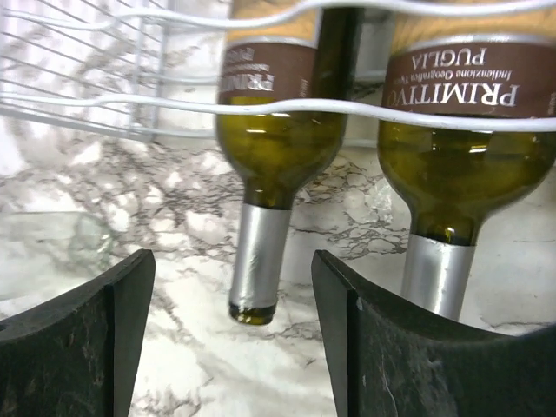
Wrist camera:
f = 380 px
Which would the camera see as farther away: the spot at (42, 316) or the spot at (505, 19)?
The spot at (505, 19).
How far do you reckon the spot at (291, 83) is from the spot at (164, 182)?
16.5 centimeters.
camera to the spot at (291, 83) distance pls
18.0 centimeters.
So how far is the spot at (505, 19) from the spot at (400, 375)?
13.8 centimeters.
distance the spot at (42, 316) and the spot at (163, 25)
28.7 centimeters.
Which is nearer in depth, the spot at (164, 182) or the spot at (499, 95)?
The spot at (499, 95).
